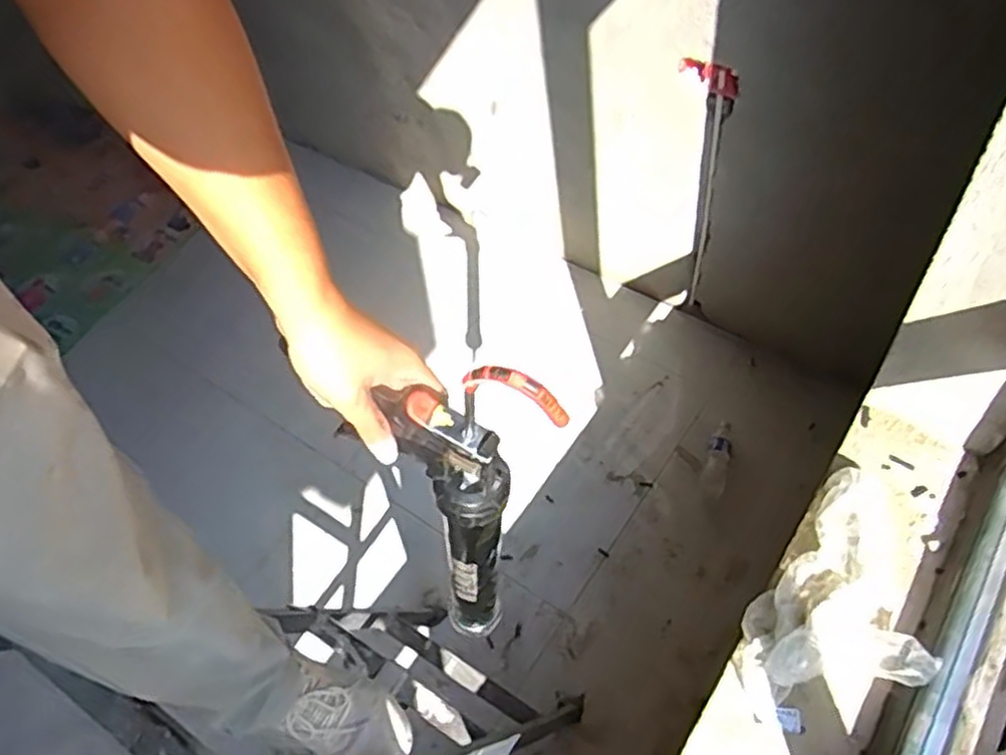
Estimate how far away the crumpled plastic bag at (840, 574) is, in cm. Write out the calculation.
Edge pixels: (855, 467), (759, 703)
True size ≈ 36.7 cm
Size in pixels = √((855 − 759)² + (703 − 467)²) = 255 px
Focal length ≈ 740 px
Distance = focal length × true size / size in pixels = 740 × 36.7 / 255 = 106.5 cm
